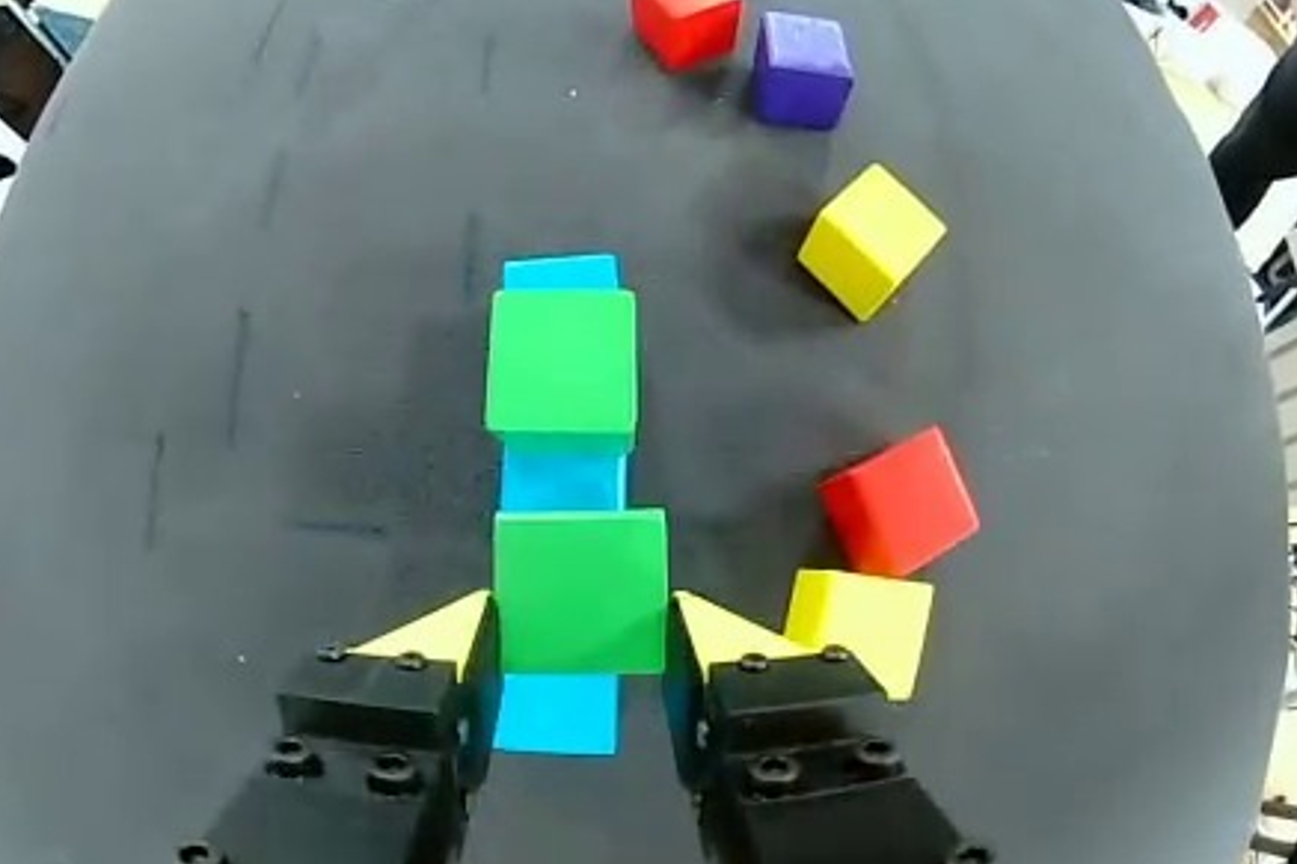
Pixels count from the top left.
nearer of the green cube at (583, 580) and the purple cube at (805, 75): the green cube
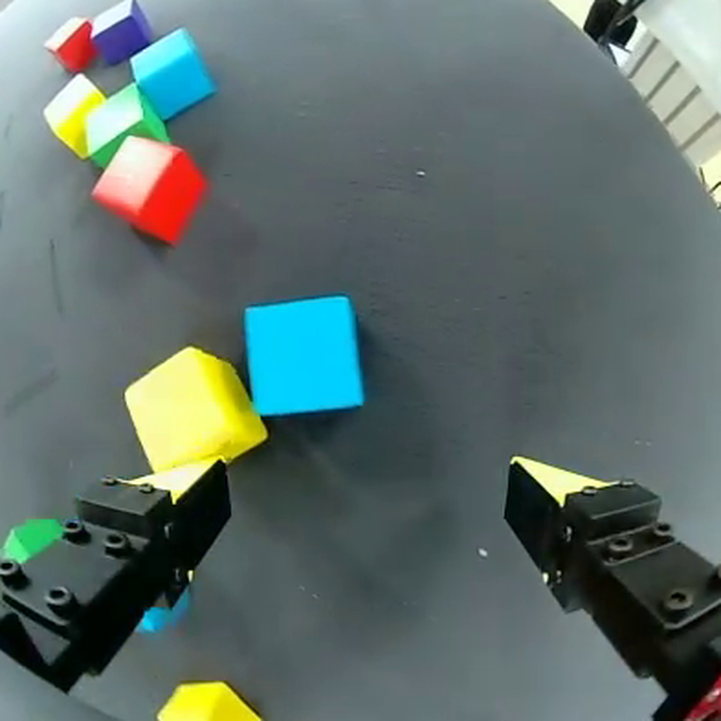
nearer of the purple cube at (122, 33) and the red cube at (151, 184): the red cube
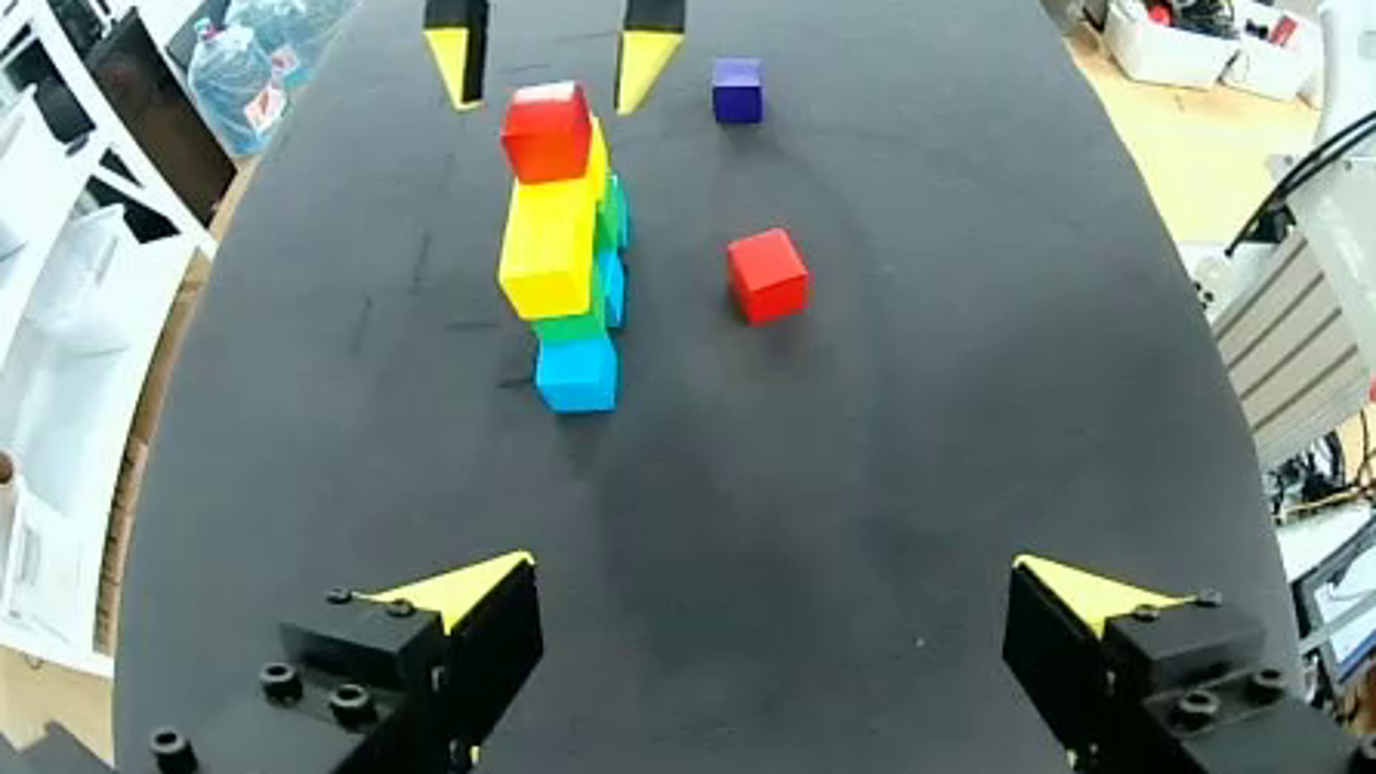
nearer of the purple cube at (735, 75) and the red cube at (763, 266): the red cube
